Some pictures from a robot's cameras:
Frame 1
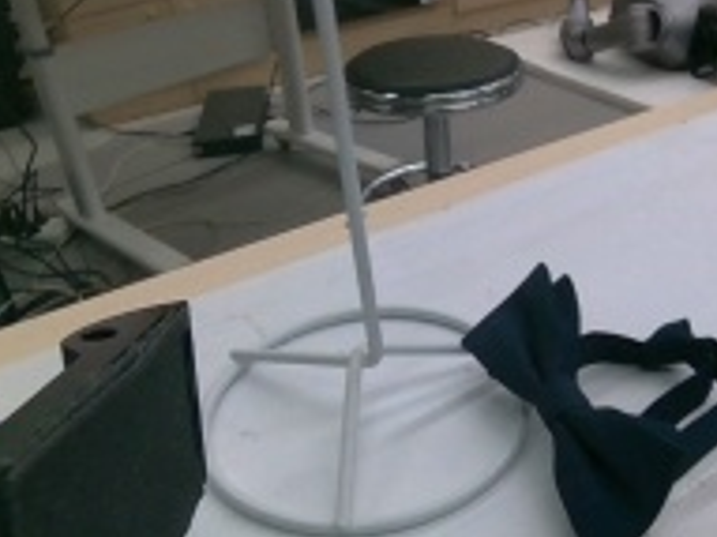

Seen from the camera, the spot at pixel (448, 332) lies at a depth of 0.378 meters.
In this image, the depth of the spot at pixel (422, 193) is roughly 0.558 meters.
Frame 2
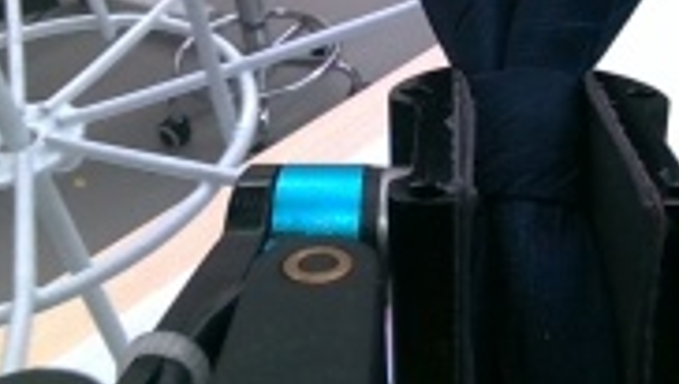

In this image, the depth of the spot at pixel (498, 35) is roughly 0.089 meters.
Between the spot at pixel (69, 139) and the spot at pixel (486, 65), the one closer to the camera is the spot at pixel (486, 65).
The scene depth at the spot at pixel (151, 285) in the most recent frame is 0.437 meters.
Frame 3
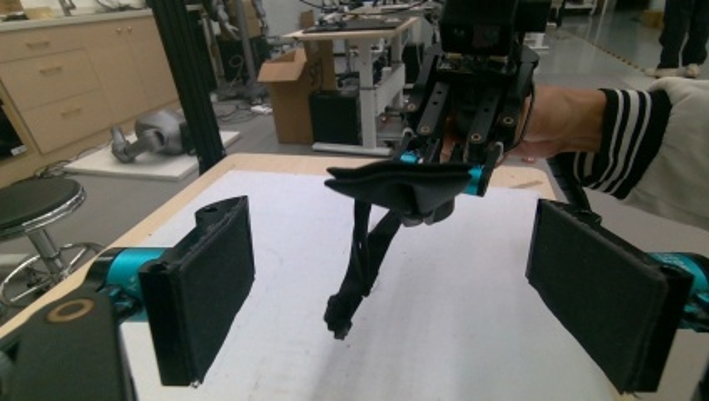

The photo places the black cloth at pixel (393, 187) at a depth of 0.126 meters.
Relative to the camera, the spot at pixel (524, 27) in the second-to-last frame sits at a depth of 0.088 meters.
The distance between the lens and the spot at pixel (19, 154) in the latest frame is 2.181 meters.
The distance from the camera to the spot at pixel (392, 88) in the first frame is 1.368 meters.
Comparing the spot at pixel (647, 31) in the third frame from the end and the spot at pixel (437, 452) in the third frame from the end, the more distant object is the spot at pixel (647, 31) in the third frame from the end.
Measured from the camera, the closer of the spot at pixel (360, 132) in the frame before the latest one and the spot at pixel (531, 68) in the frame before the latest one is the spot at pixel (531, 68) in the frame before the latest one.
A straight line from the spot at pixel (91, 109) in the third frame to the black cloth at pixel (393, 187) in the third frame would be 3.133 meters long.
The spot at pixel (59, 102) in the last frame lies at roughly 2.354 meters from the camera.
